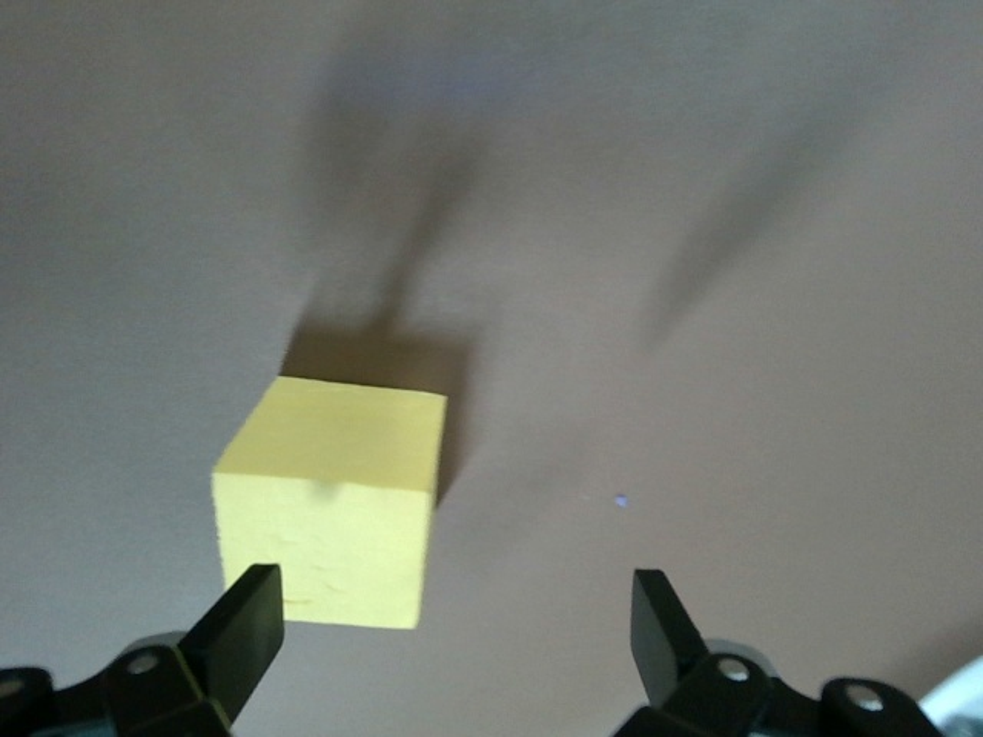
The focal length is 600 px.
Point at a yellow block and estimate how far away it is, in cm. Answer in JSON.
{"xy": [326, 479], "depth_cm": 16.9}
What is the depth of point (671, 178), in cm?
18.7
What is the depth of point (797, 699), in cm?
10.4
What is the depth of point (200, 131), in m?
0.181
